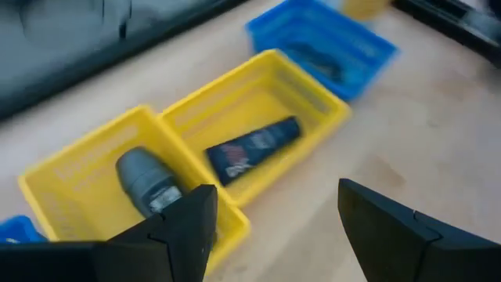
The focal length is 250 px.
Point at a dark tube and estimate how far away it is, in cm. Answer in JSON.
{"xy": [252, 149], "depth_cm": 25.6}
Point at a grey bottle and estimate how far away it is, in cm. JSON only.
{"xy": [149, 182], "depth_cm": 20.5}
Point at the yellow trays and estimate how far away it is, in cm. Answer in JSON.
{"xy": [258, 117], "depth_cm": 29.0}
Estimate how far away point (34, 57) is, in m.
0.315
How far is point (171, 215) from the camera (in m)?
0.072
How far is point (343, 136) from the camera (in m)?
0.291
